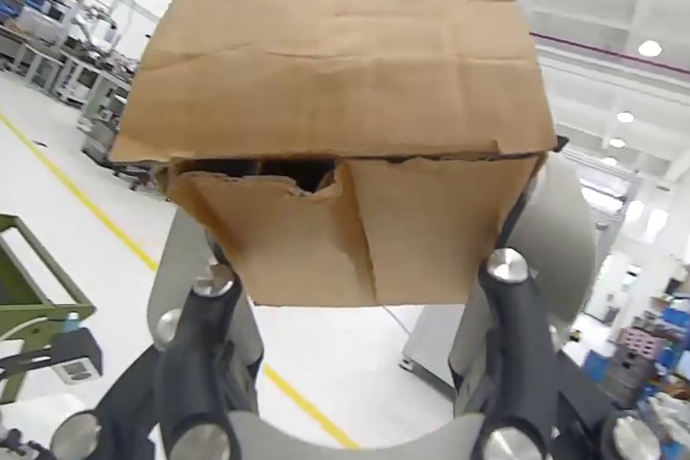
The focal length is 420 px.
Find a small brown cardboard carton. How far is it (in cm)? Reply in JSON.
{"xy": [345, 108], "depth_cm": 7.6}
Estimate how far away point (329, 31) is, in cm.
8.4
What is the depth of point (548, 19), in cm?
575.8
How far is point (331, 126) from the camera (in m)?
0.075
